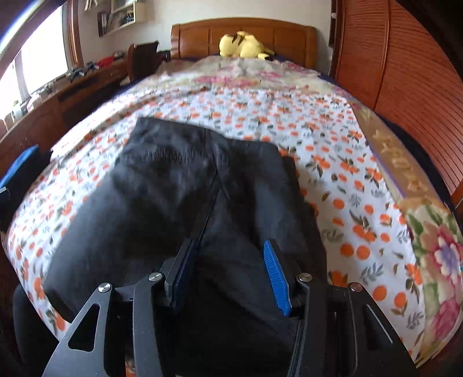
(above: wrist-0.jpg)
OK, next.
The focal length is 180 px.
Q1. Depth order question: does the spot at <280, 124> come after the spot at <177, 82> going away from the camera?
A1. No.

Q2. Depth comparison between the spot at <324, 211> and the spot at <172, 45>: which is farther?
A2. The spot at <172, 45>.

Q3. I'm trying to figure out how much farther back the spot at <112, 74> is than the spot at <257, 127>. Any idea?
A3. Approx. 0.670 meters.

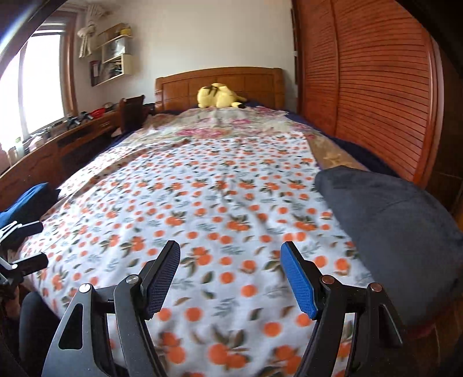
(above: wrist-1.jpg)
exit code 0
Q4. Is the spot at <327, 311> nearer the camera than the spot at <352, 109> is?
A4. Yes.

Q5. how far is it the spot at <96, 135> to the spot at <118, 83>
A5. Approx. 0.875 meters.

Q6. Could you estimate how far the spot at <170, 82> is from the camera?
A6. Approx. 1.687 meters.

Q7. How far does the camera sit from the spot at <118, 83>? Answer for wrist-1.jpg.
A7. Approx. 1.627 meters.

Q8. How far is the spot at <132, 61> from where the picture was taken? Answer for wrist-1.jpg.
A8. Approx. 1.497 meters.

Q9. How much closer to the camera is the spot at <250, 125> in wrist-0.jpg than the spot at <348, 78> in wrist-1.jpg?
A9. 0.204 meters.

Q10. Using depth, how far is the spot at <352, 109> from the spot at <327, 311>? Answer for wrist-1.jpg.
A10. Approx. 0.983 meters.

